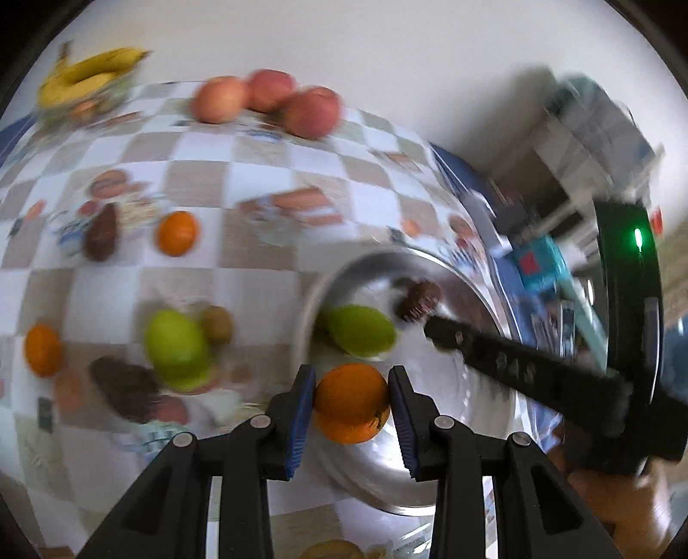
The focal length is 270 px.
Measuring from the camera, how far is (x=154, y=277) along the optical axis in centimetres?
15.9

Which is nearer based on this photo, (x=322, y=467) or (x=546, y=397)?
(x=546, y=397)

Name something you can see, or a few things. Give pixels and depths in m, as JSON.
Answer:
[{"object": "orange", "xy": [351, 403], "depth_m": 0.110}]

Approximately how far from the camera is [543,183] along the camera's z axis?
62.5 cm

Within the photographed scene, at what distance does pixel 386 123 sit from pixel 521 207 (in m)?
0.285

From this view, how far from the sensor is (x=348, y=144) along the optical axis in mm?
341

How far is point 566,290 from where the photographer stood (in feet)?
1.425

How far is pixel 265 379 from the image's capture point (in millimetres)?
171

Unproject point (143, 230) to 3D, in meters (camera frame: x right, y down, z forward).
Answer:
(-0.171, -0.060, 0.166)

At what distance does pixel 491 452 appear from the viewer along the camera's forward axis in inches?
2.58

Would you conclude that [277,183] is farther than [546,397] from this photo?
Yes

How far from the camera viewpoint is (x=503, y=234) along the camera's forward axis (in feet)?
1.205

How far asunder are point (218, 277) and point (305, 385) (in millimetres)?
126

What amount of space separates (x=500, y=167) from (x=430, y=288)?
1.918 ft

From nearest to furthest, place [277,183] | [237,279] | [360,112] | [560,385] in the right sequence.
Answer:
[560,385] → [237,279] → [277,183] → [360,112]

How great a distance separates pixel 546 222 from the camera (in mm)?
457

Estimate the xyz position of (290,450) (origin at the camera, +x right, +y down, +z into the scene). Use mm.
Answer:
(-18, 46, 71)

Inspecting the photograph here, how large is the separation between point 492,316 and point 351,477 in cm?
22.1
